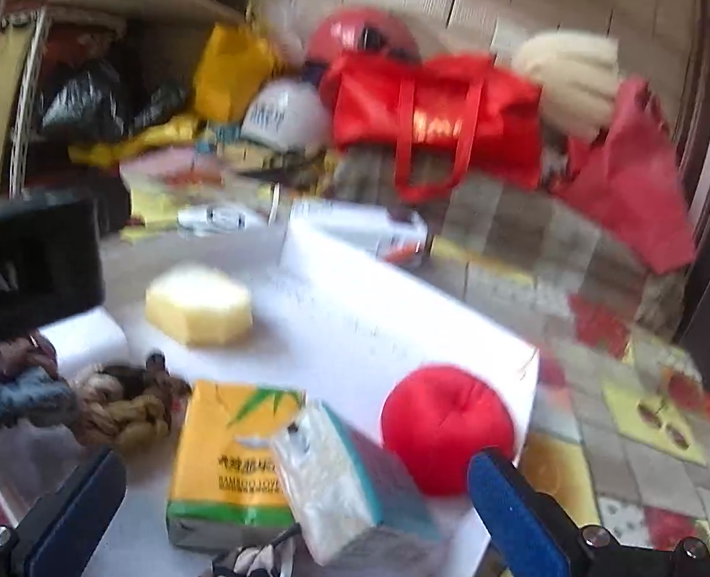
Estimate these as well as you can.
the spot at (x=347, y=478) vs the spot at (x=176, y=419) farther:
The spot at (x=176, y=419).
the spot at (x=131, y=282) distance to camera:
9.4 inches.
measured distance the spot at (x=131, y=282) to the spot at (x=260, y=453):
6.3 inches.
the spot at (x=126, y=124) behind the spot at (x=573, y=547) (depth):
27.2 inches.
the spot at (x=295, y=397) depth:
6.9 inches.
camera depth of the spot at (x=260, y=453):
5.6 inches.
